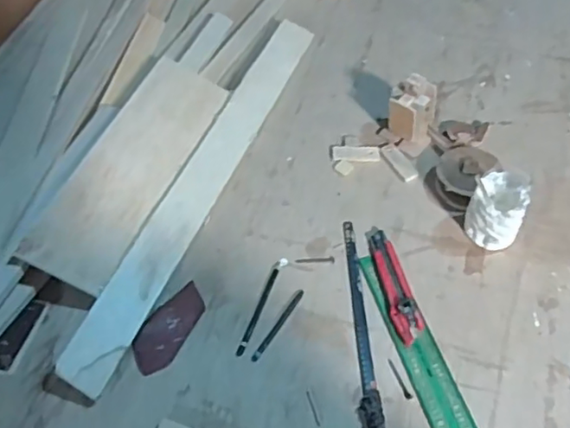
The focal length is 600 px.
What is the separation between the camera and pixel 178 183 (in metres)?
0.804

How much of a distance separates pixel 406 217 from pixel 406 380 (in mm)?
223

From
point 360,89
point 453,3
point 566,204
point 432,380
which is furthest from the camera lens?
point 453,3

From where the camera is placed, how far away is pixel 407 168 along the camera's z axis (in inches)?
33.39

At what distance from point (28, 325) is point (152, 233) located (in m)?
0.184

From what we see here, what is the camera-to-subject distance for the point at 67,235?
723 mm

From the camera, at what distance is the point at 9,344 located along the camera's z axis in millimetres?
727

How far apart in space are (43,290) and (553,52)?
861 mm

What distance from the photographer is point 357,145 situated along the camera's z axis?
0.877m

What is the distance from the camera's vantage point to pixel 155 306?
0.729 meters

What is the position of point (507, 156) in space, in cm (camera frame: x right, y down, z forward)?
(30.8, -8.0, 82.3)

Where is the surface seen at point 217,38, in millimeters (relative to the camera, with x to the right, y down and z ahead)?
(-110, -286, 971)

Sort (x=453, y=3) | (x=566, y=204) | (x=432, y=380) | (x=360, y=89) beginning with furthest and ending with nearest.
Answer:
1. (x=453, y=3)
2. (x=360, y=89)
3. (x=566, y=204)
4. (x=432, y=380)

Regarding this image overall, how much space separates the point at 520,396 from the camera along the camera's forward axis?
656 mm

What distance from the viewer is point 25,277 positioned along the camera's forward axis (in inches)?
29.39

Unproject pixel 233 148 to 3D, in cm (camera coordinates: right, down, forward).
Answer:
(-7.3, -9.5, 86.0)

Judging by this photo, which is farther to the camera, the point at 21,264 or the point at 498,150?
the point at 498,150

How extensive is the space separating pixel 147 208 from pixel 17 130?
0.254 metres

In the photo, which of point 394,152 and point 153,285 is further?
point 394,152

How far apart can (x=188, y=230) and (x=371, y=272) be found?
241 millimetres

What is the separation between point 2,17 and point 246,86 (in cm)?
105.8

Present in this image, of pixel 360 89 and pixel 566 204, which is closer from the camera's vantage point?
pixel 566 204

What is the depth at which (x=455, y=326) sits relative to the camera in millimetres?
706
